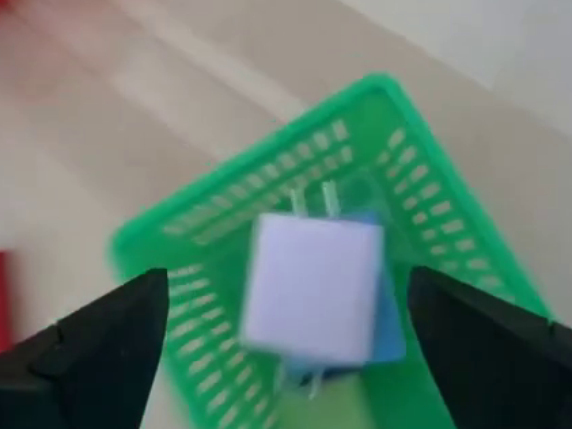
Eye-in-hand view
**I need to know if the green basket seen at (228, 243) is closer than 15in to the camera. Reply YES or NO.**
YES

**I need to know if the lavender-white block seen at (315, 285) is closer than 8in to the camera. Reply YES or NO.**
YES

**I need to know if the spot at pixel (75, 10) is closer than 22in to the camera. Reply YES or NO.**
YES

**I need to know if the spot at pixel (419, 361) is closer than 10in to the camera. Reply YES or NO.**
YES

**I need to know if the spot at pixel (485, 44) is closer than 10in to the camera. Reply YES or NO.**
YES

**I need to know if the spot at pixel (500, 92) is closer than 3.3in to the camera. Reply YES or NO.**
NO

